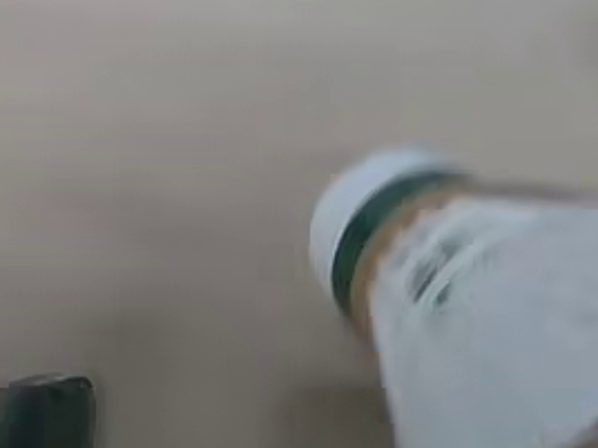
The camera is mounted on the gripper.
the spot at column 438, row 199 or the spot at column 579, row 99 nearer camera = spot at column 438, row 199
the spot at column 309, row 212 distance to camera (cm) = 15.3
camera range to the spot at column 400, row 181 (cm) = 13.6
the spot at column 362, row 244 observed depth (cm) = 13.1
the spot at column 420, row 315 camera depth (cm) = 11.6
range to the spot at column 567, row 90 (cm) = 16.1
